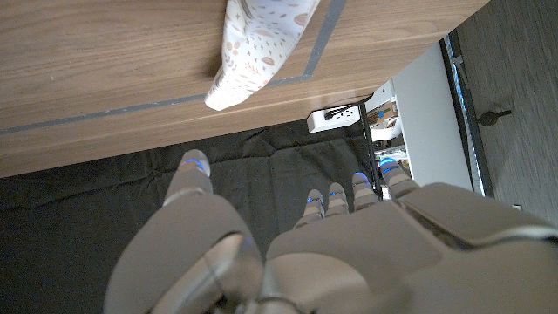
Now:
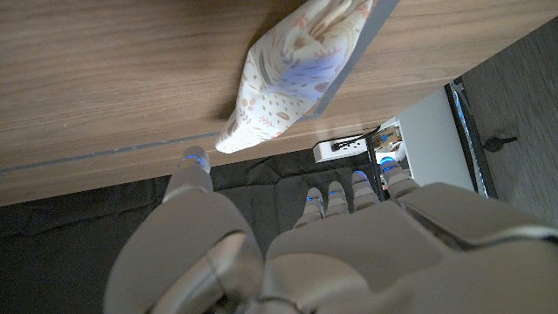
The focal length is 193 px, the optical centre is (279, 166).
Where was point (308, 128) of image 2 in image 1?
[299, 93]
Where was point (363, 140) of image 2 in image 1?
[355, 108]
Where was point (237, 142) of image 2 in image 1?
[226, 96]
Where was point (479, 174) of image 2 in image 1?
[472, 149]
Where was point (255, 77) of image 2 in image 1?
[237, 16]
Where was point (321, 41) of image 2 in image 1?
out of view
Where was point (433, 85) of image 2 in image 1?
[425, 42]
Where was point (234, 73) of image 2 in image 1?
[219, 18]
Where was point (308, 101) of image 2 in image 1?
[290, 39]
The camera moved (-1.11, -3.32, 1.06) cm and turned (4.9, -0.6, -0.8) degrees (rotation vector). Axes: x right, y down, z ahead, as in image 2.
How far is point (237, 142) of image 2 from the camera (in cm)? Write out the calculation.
Match in image 1: (226, 96)
Lens distortion: small, but non-square pixels can throw off triangulation
Depth by eye ~ 23.1 cm
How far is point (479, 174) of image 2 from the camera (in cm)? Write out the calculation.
Match in image 1: (472, 149)
Lens distortion: small
Corrected for the turn = (472, 149) rotated by (-4.9, 0.6, 0.8) degrees = (476, 168)
Disparity in y = 168 - 174 = -6 px, too small to triangulate
Depth by eye ~ 158.3 cm
